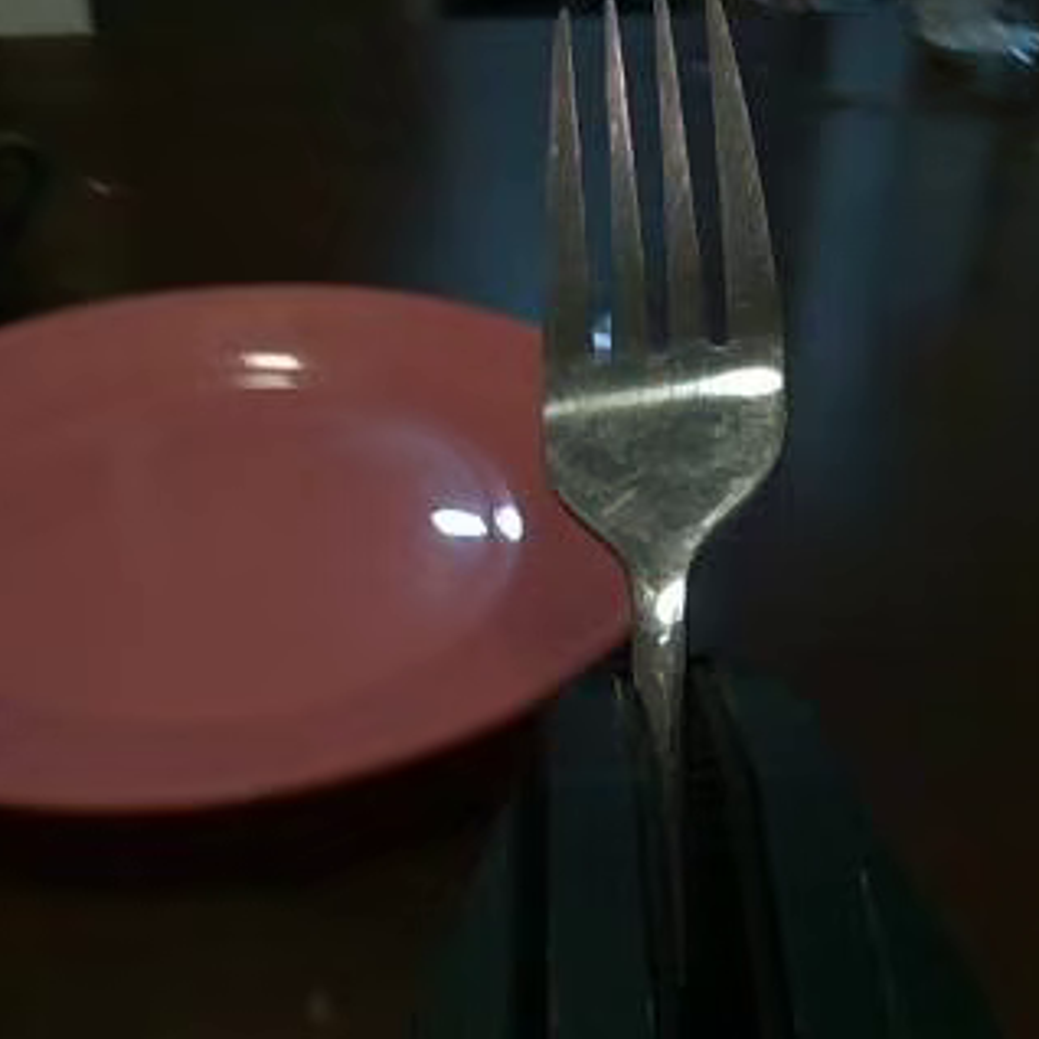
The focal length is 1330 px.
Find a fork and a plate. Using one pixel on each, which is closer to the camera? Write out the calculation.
Fork: at (661, 426), depth ≈ 12.3 cm
Plate: at (227, 544), depth ≈ 30.1 cm
Comparison: 12.3 < 30.1
Closer to the camera: fork
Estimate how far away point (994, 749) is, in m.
0.260
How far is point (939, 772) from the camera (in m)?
0.254
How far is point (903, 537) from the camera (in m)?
0.322
